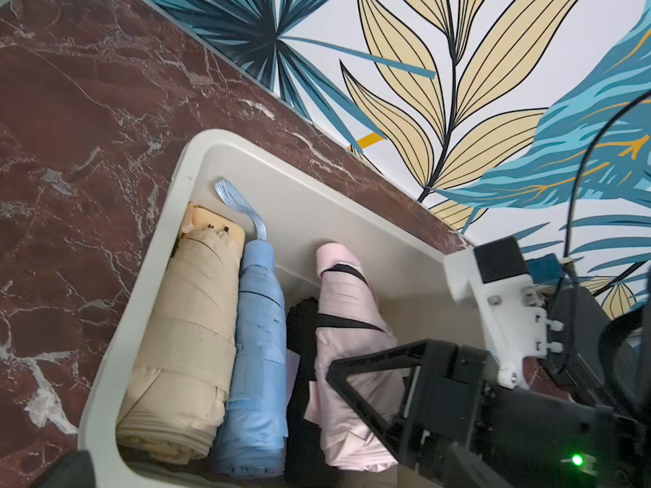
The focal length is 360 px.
nearer the camera? the spot at 335,251 or the folded pink umbrella at 347,340 The folded pink umbrella at 347,340
nearer the camera? the spot at 591,242 or the beige umbrella at 184,345 The beige umbrella at 184,345
nearer the camera? the spot at 238,127 or the spot at 132,427 The spot at 132,427
nearer the camera? the spot at 514,11 or the spot at 153,96 The spot at 153,96
Looking at this photo, what's the depth of the spot at 273,451? 224 millimeters
